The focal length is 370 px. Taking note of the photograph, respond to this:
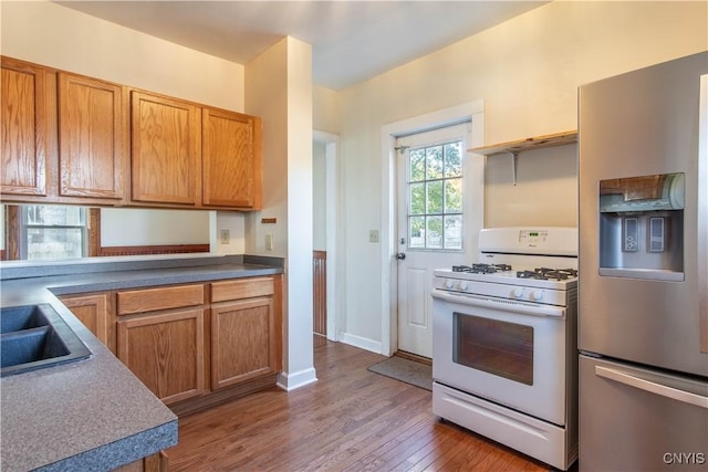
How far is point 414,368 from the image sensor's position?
306 cm

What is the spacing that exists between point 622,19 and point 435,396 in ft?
7.92

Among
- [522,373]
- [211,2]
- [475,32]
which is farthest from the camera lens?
[475,32]

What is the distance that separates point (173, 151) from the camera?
2.54 m

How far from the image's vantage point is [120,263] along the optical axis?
8.26 feet

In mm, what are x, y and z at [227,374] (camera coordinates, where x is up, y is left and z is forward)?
(-914, 837, 2461)

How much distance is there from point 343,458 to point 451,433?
650mm

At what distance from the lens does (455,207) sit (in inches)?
117

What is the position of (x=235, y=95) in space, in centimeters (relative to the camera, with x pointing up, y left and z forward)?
(117, 99, 311)

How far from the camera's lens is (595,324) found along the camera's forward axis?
5.31 feet

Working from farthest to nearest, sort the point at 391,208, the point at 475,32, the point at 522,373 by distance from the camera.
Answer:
the point at 391,208
the point at 475,32
the point at 522,373

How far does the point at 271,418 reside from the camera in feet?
7.47

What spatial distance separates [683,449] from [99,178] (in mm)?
3124

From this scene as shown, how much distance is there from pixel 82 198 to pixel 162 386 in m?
1.21

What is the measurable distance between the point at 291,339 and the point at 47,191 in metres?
1.74

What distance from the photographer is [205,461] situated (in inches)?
72.5

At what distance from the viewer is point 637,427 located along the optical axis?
149 centimetres

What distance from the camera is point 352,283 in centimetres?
373

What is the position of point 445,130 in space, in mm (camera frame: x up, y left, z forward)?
(858, -745, 3041)

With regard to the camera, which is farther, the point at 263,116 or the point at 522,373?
the point at 263,116

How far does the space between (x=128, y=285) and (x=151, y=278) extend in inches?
4.7

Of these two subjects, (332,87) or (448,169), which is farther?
(332,87)
